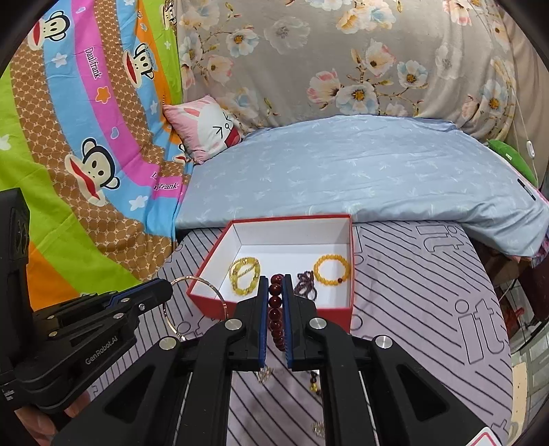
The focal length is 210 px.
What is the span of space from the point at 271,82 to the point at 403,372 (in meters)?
1.18

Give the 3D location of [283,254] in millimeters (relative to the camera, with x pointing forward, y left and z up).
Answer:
(402, -14, -44)

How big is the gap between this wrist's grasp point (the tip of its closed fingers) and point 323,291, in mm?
205

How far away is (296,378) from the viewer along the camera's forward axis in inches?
8.53

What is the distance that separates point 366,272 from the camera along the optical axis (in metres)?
0.32

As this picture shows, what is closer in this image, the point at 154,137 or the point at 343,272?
the point at 343,272

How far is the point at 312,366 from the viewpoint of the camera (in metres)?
0.06

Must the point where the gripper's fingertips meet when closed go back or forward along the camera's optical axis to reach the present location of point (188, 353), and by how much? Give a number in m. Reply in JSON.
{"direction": "back", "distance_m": 0.068}

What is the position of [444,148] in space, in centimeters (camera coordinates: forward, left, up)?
(58.8, -65.8, 32.1)

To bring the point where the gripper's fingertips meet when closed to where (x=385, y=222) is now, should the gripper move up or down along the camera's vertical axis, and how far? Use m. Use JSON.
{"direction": "up", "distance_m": 0.055}

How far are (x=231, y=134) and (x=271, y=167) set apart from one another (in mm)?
532

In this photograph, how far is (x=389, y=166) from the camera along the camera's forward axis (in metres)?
0.53

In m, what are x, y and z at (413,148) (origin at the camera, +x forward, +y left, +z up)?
(0.609, -0.495, 0.296)

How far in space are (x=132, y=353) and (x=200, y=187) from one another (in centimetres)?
55.1

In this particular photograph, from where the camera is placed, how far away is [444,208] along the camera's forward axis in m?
0.34

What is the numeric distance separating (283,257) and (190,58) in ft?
3.84

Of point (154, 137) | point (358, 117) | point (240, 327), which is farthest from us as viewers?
point (358, 117)

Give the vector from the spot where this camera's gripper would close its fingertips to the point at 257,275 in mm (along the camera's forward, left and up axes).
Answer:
(234, 33, -41)

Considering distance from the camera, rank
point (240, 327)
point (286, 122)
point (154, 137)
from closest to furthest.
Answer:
point (240, 327) → point (154, 137) → point (286, 122)

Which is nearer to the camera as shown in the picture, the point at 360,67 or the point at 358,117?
the point at 360,67

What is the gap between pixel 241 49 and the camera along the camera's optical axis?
766 millimetres

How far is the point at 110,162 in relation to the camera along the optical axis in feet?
1.59

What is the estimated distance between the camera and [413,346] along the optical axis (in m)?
0.20

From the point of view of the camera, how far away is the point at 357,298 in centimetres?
28.8

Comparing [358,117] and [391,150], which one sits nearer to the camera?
[391,150]

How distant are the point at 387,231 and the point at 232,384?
0.37 metres

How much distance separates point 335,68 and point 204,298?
3.569 ft
